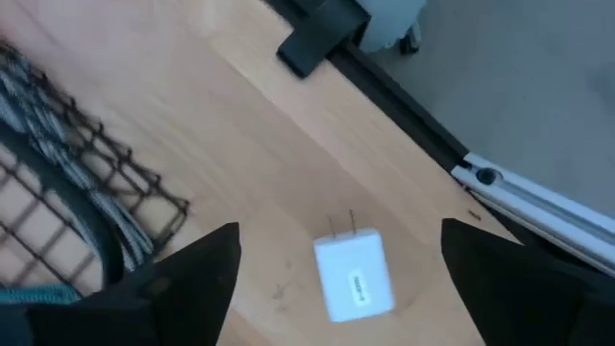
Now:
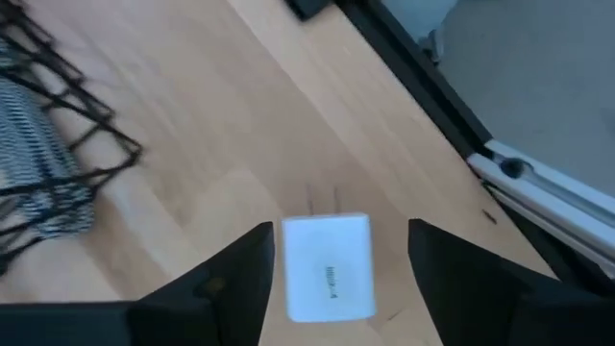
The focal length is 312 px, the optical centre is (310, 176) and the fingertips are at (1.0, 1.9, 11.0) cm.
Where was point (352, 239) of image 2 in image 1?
[369, 253]
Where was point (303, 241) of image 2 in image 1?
[333, 260]
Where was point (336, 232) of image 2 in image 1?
[357, 249]
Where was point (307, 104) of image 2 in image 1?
[315, 145]
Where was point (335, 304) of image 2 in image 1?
[364, 304]
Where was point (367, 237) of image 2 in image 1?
[381, 249]
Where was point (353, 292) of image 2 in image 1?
[376, 293]
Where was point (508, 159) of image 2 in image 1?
[482, 169]
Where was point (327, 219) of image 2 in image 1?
[349, 241]
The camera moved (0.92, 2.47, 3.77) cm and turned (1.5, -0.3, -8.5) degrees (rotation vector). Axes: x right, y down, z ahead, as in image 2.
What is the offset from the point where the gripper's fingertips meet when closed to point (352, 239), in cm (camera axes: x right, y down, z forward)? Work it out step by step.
Match in image 1: (369, 253)
Lens distortion: small
Corrected for the turn = (369, 253) rotated by (-1.5, 0.3, 8.5) degrees = (358, 270)
Parallax in y = 270 - 239 = 31 px
Pixels from centre = 270 - 176 = 94 px
Depth = (focal length * move down - pixels from centre * move ahead) / parallax = (312 * 2.47 - 94 * 3.77) / 31 = (770.64 - 354.38) / 31 = 416.26 / 31 = 13.4 cm
Right of the camera = (x - centre x) * depth / focal length = (352 - 310) * 13.4 / 312 = 1.8 cm
Down from the camera = (y - centre y) * depth / focal length = (239 - 176) * 13.4 / 312 = 2.7 cm
From the fingertips = (right, down, depth) - fingertips = (1.8, 2.7, 13.4) - (1.0, 1.9, 11.0) = (0.8, 0.8, 2.4) cm
Between the fingers? no
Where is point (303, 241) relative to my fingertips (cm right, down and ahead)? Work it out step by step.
Match in image 1: (333, 260)
Lens distortion: small
Corrected for the turn = (333, 260) rotated by (-1.5, 0.3, 8.5) degrees = (321, 271)
Parallax in y = 271 - 241 = 30 px
Pixels from centre = 271 - 176 = 95 px
Depth = (focal length * move down - pixels from centre * move ahead) / parallax = (312 * 2.47 - 95 * 3.77) / 30 = (770.64 - 358.15) / 30 = 412.49 / 30 = 13.7 cm
Right of the camera = (x - centre x) * depth / focal length = (303 - 310) * 13.7 / 312 = -0.3 cm
Down from the camera = (y - centre y) * depth / focal length = (241 - 176) * 13.7 / 312 = 2.9 cm
From the fingertips = (right, down, depth) - fingertips = (-0.3, 2.9, 13.7) - (1.0, 1.9, 11.0) = (-1.3, 1.0, 2.7) cm
Between the fingers? no
